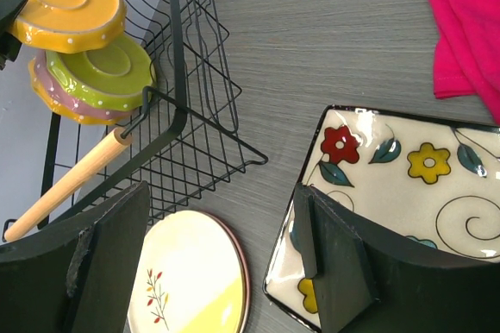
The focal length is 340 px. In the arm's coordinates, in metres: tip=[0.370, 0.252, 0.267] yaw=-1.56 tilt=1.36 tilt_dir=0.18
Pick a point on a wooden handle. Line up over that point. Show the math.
Wooden handle: pixel (112, 145)
Spot straight below the gripper: (379, 257)
Gap right in the image ≈ -0.137 m
Gap up in the image ≈ 0.074 m
Image right, in the arm's axes = (cos(yaw), sin(yaw)) = (cos(-1.56), sin(-1.56)) = (0.011, -1.000)
Image up, in the arm's axes = (-sin(yaw), cos(yaw)) = (1.000, 0.011)
Move = gap right × image right + gap up × image up = -0.137 × (0.011, -1.000) + 0.074 × (1.000, 0.011) = (0.072, 0.138) m
New position = tip + move = (0.370, 0.252) + (0.072, 0.138) = (0.442, 0.390) m
Length of the move = √(0.072² + 0.138²) = 0.156 m
Lined up already (within 0.02 m)? 0.156 ≥ 0.02, so no
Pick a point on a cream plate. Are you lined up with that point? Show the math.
Cream plate: pixel (187, 313)
Spot straight below the gripper: (379, 257)
Gap right in the image ≈ -0.239 m
Gap up in the image ≈ -0.052 m
Image right, in the arm's axes = (cos(yaw), sin(yaw)) = (cos(-1.56), sin(-1.56)) = (0.011, -1.000)
Image up, in the arm's axes = (-sin(yaw), cos(yaw)) = (1.000, 0.011)
Move = gap right × image right + gap up × image up = -0.239 × (0.011, -1.000) + (-0.052) × (1.000, 0.011) = (-0.055, 0.238) m
New position = tip + move = (0.370, 0.252) + (-0.055, 0.238) = (0.315, 0.490) m
Length of the move = √((-0.055)² + 0.238²) = 0.244 m
Lined up (within 0.02 m)? 0.244 ≥ 0.02, so no
